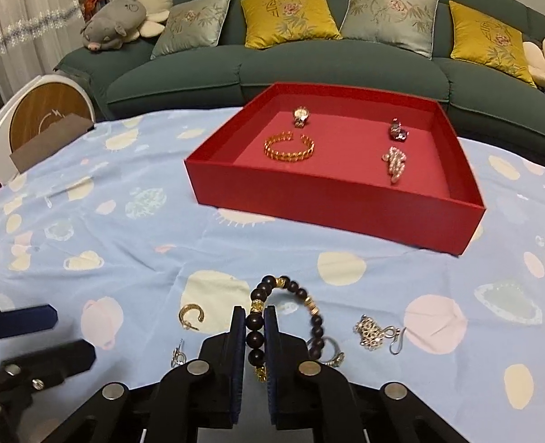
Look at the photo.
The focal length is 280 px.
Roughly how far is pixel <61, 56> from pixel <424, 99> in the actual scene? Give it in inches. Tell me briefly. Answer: Somewhere around 68.7 inches.
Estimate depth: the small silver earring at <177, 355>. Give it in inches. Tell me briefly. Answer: Roughly 6.0 inches from the viewpoint.
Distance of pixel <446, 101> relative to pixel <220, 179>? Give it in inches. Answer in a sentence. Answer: It comes to 32.7 inches.
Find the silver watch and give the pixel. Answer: I can't spot any silver watch.
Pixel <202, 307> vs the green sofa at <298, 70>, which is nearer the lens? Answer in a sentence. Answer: That would be pixel <202, 307>.
